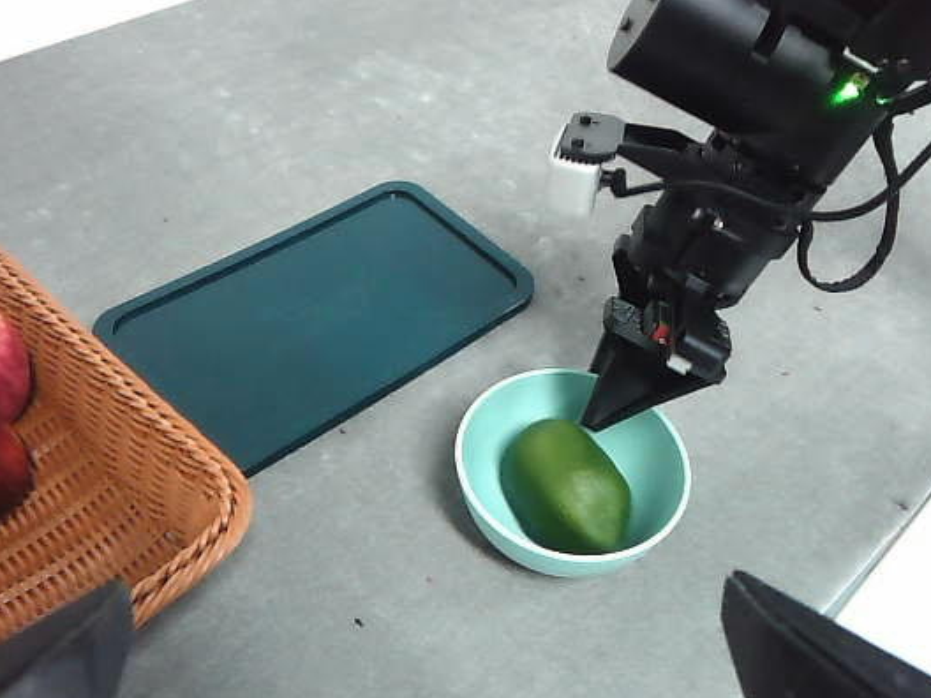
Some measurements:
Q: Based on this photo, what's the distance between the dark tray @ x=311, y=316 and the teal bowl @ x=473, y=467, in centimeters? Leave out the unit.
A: 17
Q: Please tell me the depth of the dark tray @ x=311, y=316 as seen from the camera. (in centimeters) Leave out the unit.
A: 53
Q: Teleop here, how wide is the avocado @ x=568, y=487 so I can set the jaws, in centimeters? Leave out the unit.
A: 5
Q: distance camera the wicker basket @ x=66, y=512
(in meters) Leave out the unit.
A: 0.43
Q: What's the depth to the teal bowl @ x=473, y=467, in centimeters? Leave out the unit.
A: 43
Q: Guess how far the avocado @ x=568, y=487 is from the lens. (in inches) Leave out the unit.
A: 16
